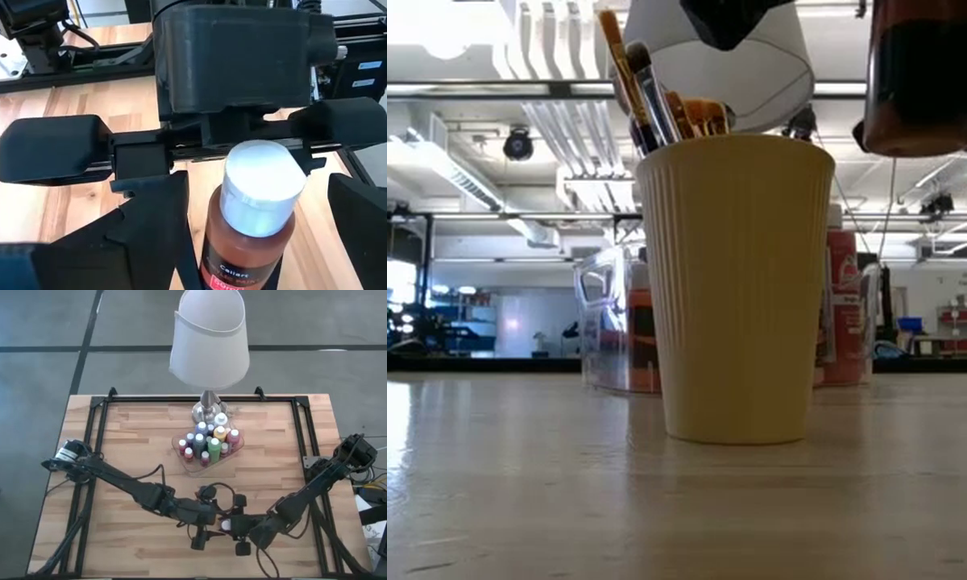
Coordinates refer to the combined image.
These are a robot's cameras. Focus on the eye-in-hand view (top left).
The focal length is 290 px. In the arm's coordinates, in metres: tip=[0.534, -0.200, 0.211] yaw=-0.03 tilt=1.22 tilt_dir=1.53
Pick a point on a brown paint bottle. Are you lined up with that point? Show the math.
Brown paint bottle: pixel (247, 237)
Where the gripper would land, going straight down: (260, 183)
Gap right in the image ≈ -0.004 m
Gap up in the image ≈ -0.017 m
Image right, in the arm's axes = (cos(yaw), sin(yaw)) = (cos(-0.03), sin(-0.03)) = (1.000, -0.030)
Image up, in the arm's axes = (-sin(yaw), cos(yaw)) = (0.030, 1.000)
Move = gap right · image right + gap up · image up = -0.004 · (1.000, -0.030) + (-0.017) · (0.030, 1.000) = (-0.005, -0.017) m
Target = tip + move = (0.534, -0.200) + (-0.005, -0.017) = (0.529, -0.217) m
Distance to move = √((-0.005)² + (-0.017)²) = 0.018 m
Lined up (within 0.02 m)? 0.018 < 0.02, so yes
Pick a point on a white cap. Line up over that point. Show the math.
White cap: pixel (260, 180)
Where the gripper would land, going straight down: (260, 183)
Gap right in the image ≈ -0.002 m
Gap up in the image ≈ -0.009 m
Image right, in the arm's axes = (cos(yaw), sin(yaw)) = (cos(-0.03), sin(-0.03)) = (1.000, -0.030)
Image up, in the arm's axes = (-sin(yaw), cos(yaw)) = (0.030, 1.000)
Move = gap right · image right + gap up · image up = -0.002 · (1.000, -0.030) + (-0.009) · (0.030, 1.000) = (-0.002, -0.009) m
Target = tip + move = (0.534, -0.200) + (-0.002, -0.009) = (0.532, -0.209) m
Distance to move = √((-0.002)² + (-0.009)²) = 0.009 m
Already lined up (within 0.02 m)? 0.009 < 0.02, so yes
